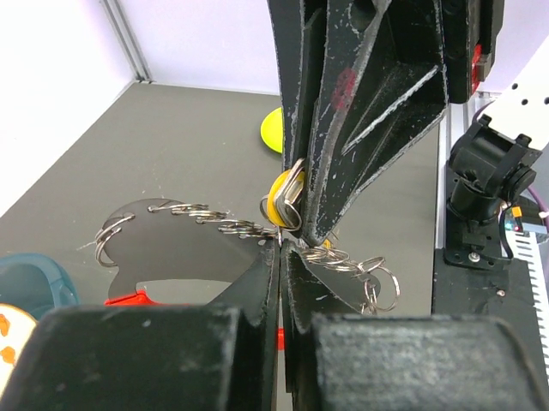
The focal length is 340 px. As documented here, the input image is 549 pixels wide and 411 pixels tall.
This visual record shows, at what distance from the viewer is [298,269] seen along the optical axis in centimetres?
10.8

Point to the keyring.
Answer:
(226,225)

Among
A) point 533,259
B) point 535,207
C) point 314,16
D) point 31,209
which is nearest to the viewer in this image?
point 314,16

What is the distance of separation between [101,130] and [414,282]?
674 mm

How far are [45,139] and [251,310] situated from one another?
75.7 centimetres

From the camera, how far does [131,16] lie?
76.2 cm

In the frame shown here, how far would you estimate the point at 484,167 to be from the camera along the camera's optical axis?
0.382m

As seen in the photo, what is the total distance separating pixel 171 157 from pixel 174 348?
64.1 cm

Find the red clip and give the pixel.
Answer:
(134, 297)

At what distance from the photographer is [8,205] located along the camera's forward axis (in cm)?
59.3

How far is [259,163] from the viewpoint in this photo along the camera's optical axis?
1.966 ft

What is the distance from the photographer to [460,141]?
400 mm

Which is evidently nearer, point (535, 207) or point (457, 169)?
point (457, 169)

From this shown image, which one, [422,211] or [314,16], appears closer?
[314,16]

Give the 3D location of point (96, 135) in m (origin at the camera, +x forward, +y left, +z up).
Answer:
(0.702, 0.385, 0.149)

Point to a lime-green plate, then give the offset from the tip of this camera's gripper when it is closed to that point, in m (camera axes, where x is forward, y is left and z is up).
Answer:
[273,130], offset (0.491, 0.012, 0.163)

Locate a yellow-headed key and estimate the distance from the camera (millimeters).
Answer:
(279, 199), 117 millimeters

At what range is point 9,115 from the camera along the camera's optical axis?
1.942ft

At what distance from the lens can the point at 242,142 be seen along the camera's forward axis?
642mm

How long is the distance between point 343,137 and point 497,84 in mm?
708

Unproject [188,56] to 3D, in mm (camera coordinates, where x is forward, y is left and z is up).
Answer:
(796, 217, 359)
